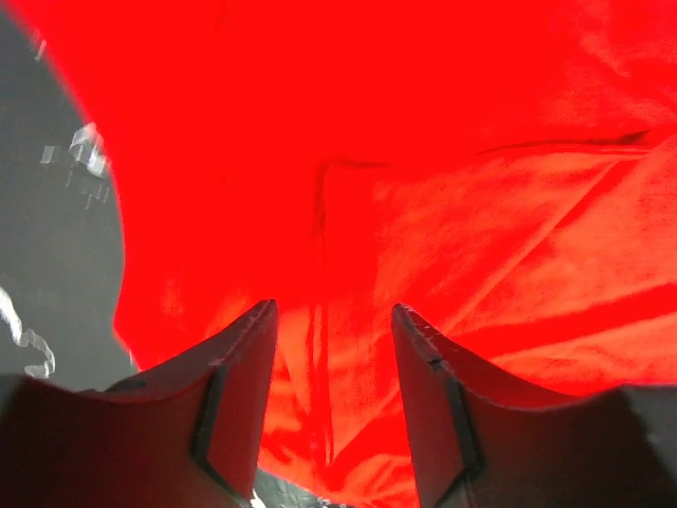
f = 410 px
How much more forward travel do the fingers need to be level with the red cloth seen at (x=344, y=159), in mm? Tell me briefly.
Estimated 54 mm.

